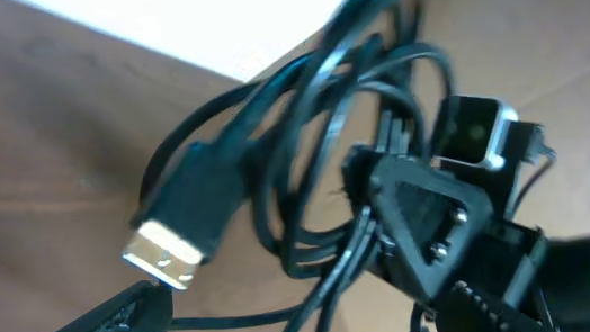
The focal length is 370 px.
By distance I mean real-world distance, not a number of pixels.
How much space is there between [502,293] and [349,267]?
8.3 centimetres

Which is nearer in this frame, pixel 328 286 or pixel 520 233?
pixel 328 286

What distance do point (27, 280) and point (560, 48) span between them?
2.984 feet

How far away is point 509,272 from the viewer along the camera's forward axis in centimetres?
17.5

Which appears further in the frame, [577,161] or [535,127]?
[577,161]

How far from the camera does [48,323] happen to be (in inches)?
15.67

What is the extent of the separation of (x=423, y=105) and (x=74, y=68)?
0.682m

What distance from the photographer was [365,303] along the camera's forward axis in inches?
34.07

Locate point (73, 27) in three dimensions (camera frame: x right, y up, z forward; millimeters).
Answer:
(-369, 231, 622)

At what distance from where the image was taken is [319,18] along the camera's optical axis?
0.898m

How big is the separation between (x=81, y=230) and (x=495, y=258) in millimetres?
480

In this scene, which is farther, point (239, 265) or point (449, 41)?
point (449, 41)

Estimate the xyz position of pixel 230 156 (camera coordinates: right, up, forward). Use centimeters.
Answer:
(-1.9, 0.3, 10.7)

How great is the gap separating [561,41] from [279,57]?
0.633 metres

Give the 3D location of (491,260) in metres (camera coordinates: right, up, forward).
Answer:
(0.101, -0.048, 0.182)

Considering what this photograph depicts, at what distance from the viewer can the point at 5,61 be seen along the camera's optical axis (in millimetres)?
500

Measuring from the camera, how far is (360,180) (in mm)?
158

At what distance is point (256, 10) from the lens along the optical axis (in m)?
0.788

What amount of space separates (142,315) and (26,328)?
400 millimetres

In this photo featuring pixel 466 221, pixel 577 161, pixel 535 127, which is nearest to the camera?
pixel 466 221

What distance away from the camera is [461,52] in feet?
2.531

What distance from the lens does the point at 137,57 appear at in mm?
718

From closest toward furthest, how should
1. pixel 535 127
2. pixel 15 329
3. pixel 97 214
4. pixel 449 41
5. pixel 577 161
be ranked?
1. pixel 535 127
2. pixel 15 329
3. pixel 97 214
4. pixel 577 161
5. pixel 449 41
